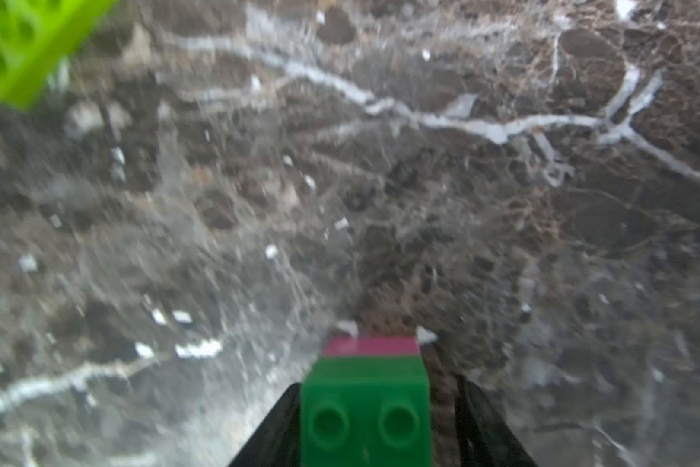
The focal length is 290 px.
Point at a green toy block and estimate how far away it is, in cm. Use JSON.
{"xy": [364, 416], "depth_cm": 6.8}
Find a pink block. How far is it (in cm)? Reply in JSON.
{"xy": [407, 345], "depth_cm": 10.1}
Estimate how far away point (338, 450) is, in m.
0.067
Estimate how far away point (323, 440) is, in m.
0.067
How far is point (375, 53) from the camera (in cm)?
11.8
